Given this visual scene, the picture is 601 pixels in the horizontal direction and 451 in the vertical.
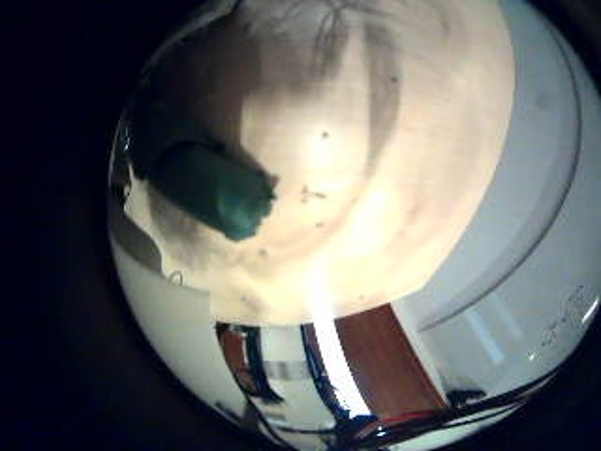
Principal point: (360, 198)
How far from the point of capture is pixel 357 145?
0.221 ft

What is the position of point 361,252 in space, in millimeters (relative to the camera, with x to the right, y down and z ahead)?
(0, 47, 116)

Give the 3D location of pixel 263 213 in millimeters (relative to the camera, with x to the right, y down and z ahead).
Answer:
(-36, 5, 45)

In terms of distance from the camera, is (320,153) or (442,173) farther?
(442,173)

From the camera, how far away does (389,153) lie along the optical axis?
7.5cm

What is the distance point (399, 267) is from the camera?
162 mm

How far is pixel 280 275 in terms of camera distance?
0.10 m

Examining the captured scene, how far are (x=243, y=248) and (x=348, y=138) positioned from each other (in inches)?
3.86

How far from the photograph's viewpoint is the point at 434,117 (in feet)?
0.23

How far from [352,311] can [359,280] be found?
12.9 centimetres

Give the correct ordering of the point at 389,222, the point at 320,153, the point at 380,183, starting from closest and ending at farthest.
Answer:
the point at 320,153 < the point at 380,183 < the point at 389,222

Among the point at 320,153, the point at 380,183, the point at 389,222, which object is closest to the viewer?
the point at 320,153

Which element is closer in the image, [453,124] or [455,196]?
[453,124]

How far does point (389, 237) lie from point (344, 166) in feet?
0.25

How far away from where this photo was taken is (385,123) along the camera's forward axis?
0.07 m

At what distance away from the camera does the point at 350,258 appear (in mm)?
115

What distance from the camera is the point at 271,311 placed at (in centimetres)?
13.4

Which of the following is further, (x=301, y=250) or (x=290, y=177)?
(x=301, y=250)

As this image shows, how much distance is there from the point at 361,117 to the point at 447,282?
1.03 meters

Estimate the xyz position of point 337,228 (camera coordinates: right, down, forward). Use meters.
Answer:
(-0.016, 0.020, 0.092)

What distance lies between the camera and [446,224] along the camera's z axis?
14.6 centimetres

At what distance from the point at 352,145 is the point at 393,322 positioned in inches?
63.89

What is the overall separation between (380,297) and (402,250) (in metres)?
0.14
